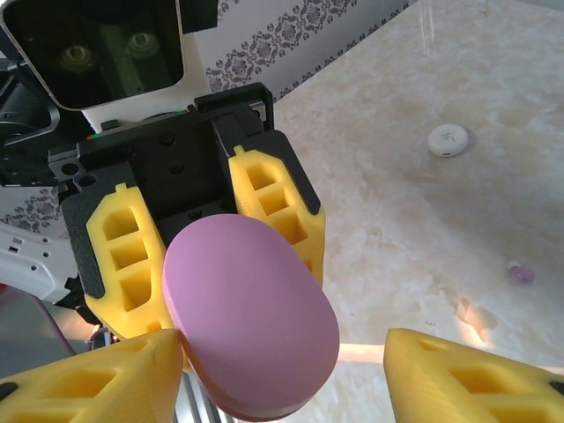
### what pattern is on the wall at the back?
Dark damask-style floral motifs on a pale background.

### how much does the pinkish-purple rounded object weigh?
Can't tell its weight from a photo.

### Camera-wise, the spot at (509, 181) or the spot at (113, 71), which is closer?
the spot at (113, 71)

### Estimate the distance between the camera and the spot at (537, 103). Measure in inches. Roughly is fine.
approx. 18 inches

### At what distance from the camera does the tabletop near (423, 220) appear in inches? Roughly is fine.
approx. 17 inches

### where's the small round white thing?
It's lying on the pale marbled surface.

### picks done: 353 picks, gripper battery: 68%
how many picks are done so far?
353 picks

